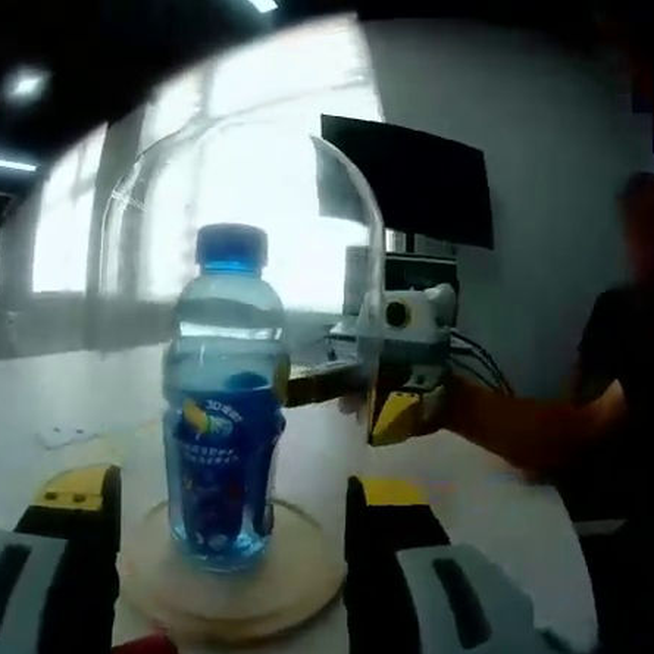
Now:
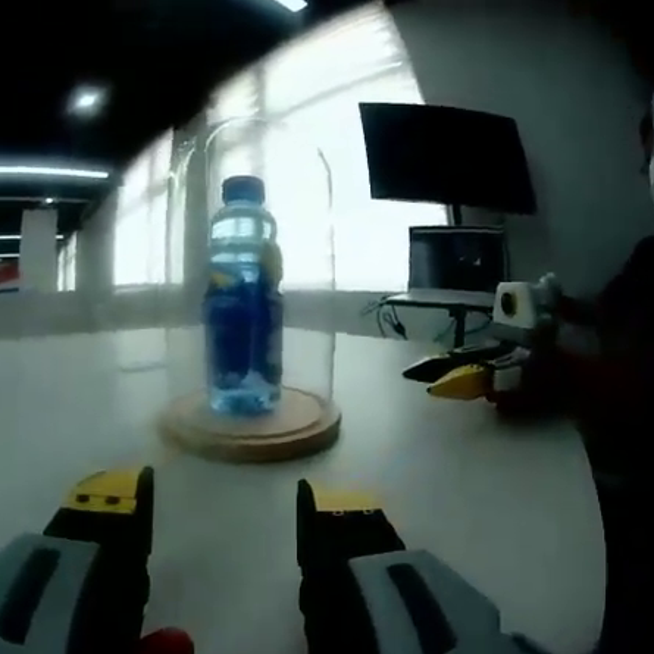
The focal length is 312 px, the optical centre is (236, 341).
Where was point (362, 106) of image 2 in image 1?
[323, 119]
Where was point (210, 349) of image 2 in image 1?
[179, 503]
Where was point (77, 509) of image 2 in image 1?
on the gripper
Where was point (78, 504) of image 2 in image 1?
on the gripper
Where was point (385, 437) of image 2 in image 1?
hidden
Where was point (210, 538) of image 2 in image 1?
out of view
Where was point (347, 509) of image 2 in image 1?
on the gripper
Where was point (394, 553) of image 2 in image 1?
on the gripper
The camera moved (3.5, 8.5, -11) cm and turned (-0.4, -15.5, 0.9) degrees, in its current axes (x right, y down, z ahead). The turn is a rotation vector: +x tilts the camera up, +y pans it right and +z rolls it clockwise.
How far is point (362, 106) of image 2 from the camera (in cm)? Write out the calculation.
In image 1: (323, 119)
Lens distortion: too large to triangulate
Depth ≈ 79.2 cm
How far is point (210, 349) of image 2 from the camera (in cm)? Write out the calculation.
In image 1: (179, 503)
Lens distortion: too large to triangulate
Depth ≈ 27.2 cm
